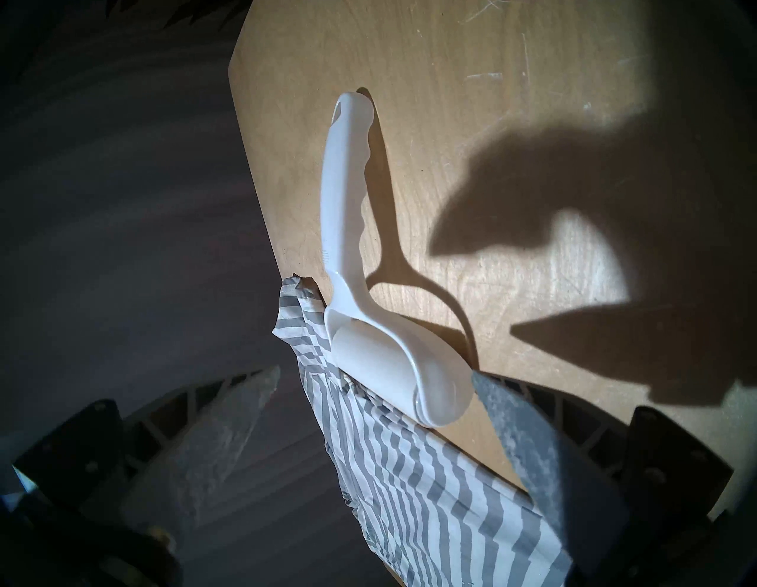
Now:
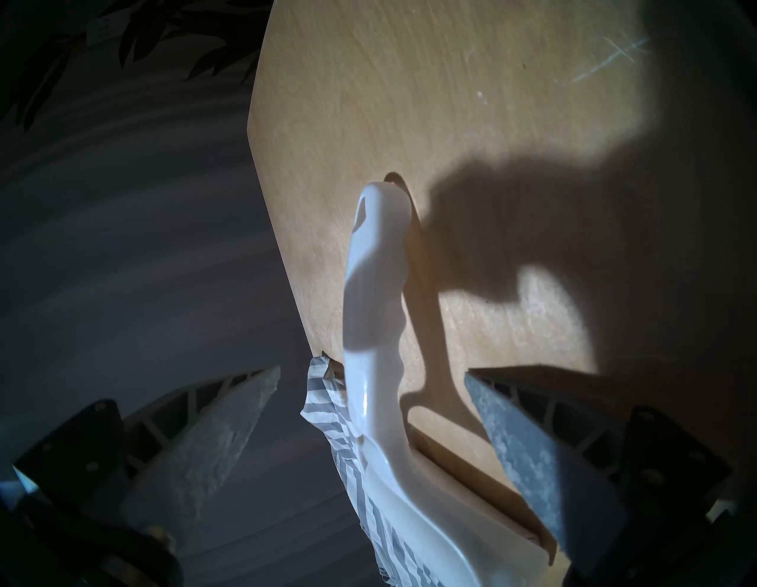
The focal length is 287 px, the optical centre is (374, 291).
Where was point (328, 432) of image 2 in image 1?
[297, 347]
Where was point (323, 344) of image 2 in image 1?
[294, 266]
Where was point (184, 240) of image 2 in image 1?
[152, 186]
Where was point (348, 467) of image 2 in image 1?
[315, 383]
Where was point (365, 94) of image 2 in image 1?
[344, 32]
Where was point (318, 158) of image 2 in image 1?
[301, 85]
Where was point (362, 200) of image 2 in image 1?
[338, 104]
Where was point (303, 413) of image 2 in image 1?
[274, 331]
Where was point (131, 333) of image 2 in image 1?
[99, 279]
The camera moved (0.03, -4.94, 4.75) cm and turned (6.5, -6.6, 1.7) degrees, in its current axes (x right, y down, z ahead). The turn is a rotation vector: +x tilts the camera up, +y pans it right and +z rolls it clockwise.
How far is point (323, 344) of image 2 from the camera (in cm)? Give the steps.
Match in image 1: (294, 266)
Lens distortion: small
Corrected for the turn = (294, 266) rotated by (-6.5, 6.6, -1.7) degrees = (329, 301)
Shift in y = 301 - 344 = -43 px
Pixels from centre = 301 - 291 = 10 px
Depth = (focal length · move down - pixels from centre · move ahead) / shift = (287 · (-4.94) - 10 · 4.75) / (-43) = (-1417.78 - 47.5) / (-43) = -1465.28 / (-43) = 34.1 cm
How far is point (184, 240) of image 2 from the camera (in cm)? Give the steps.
Match in image 1: (152, 186)
Lens distortion: too large to triangulate
Estimated depth ≈ 80.0 cm
